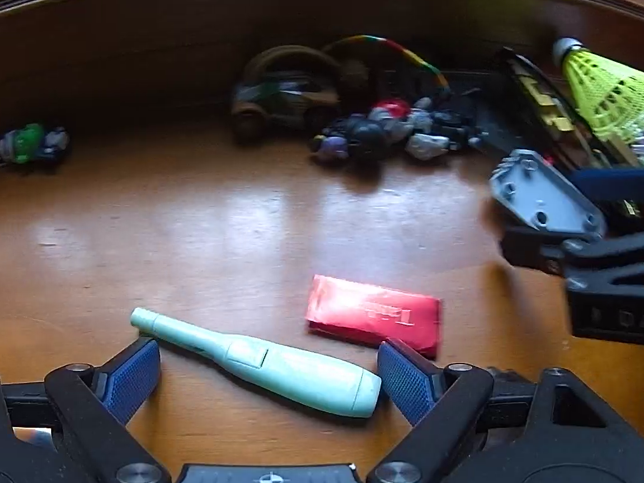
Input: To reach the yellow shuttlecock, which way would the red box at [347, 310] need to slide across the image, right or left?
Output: right
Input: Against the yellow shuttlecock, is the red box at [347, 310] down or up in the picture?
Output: down
